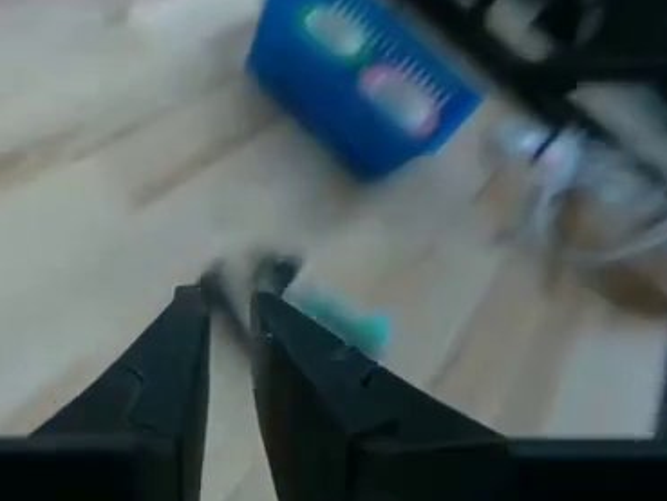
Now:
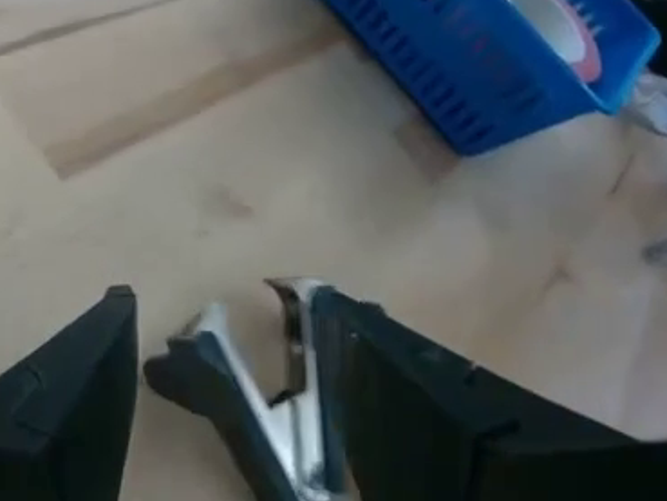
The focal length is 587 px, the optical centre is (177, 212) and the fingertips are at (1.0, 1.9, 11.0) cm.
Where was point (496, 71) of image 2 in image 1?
[371, 133]
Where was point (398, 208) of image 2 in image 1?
[330, 217]
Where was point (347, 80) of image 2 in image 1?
[291, 143]
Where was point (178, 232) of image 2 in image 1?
[199, 238]
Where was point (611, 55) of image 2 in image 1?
[448, 115]
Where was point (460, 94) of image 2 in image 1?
[355, 147]
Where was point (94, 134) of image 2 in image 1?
[147, 188]
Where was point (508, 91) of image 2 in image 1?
[379, 144]
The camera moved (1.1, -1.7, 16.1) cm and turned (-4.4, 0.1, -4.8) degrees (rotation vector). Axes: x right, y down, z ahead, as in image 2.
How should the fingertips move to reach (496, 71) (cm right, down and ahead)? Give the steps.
Same point in image 1: (371, 133)
Lens distortion: small
With the camera's turn undone = (371, 133) rotated by (4.4, -0.1, 4.8) degrees = (380, 103)
Disparity in x = 380 - 496 = -116 px
Pixels from centre = 380 - 177 = 203 px
Depth = (focal length * move right - pixels from centre * move ahead) / disparity = (587 * 1.1 - 203 * 16.1) / (-116) = (645.7 - 3268.3) / (-116) = -2622.6 / (-116) = 22.6 cm
Right of the camera = (x - centre x) * depth / focal length = (496 - 177) * 22.6 / 587 = 12.3 cm
Down from the camera = (y - centre y) * depth / focal length = (71 - 212) * 22.6 / 587 = -5.4 cm
Offset = (right, down, depth) - fingertips = (12.3, -5.4, 22.6) - (1.0, 1.9, 11.0) = (11.3, -7.3, 11.6) cm
Between the fingers? no
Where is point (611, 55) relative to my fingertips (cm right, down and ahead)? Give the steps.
Same point in image 1: (448, 115)
Lens distortion: small
With the camera's turn undone = (448, 115) rotated by (4.4, -0.1, 4.8) degrees = (460, 92)
Disparity in x = 460 - 611 = -151 px
Pixels from centre = 460 - 177 = 283 px
Depth = (focal length * move right - pixels from centre * move ahead) / disparity = (587 * 1.1 - 283 * 16.1) / (-151) = (645.7 - 4556.3) / (-151) = -3910.6 / (-151) = 25.9 cm
Right of the camera: about 19.5 cm
Down from the camera: about -7.1 cm
Offset = (right, down, depth) - fingertips = (19.5, -7.1, 25.9) - (1.0, 1.9, 11.0) = (18.5, -9.0, 14.9) cm
Between the fingers? no
